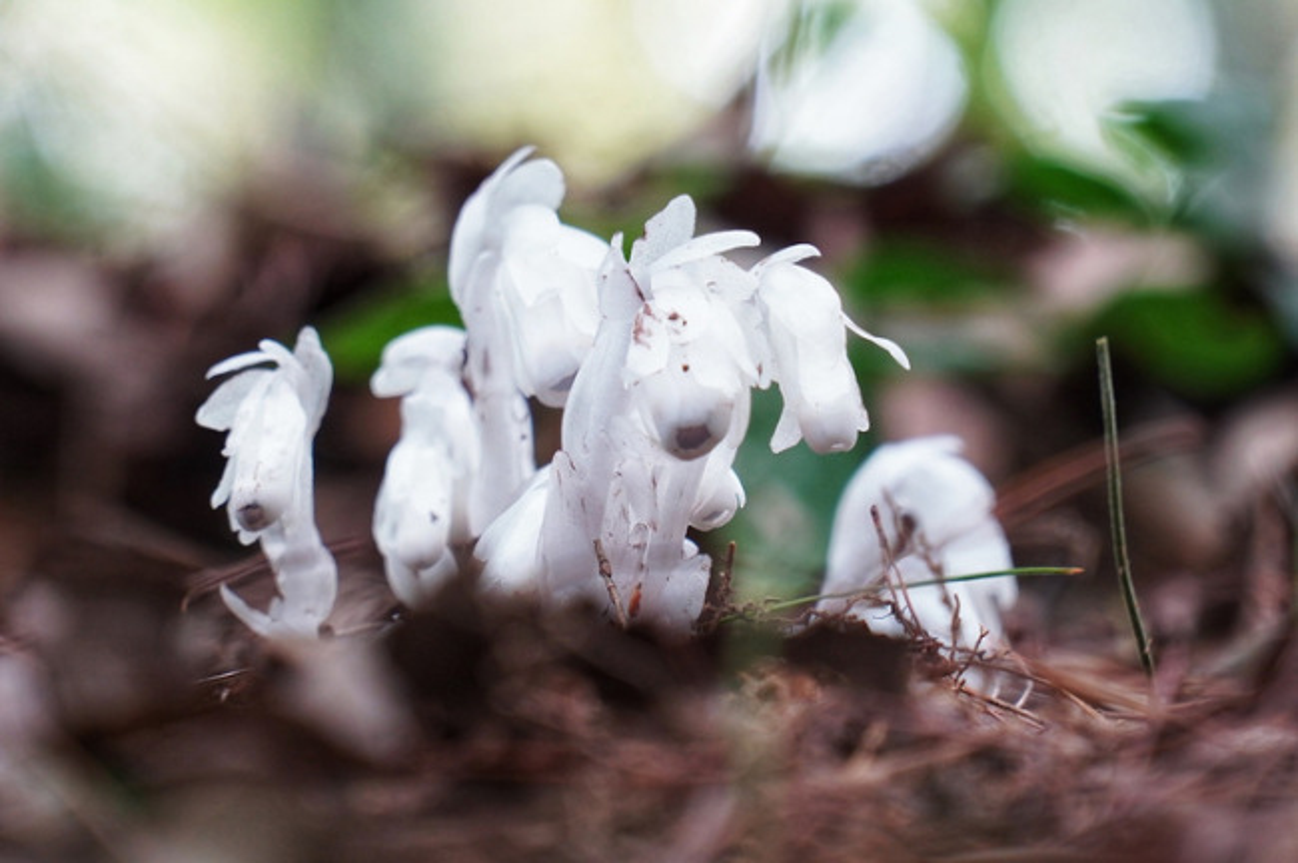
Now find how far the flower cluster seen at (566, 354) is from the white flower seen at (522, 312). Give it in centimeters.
1

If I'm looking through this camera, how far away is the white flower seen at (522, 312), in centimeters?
31

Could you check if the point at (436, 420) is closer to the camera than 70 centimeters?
Yep

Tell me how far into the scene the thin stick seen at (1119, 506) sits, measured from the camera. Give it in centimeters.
30

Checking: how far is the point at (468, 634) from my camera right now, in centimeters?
30

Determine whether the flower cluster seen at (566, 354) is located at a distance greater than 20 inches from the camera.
Nope

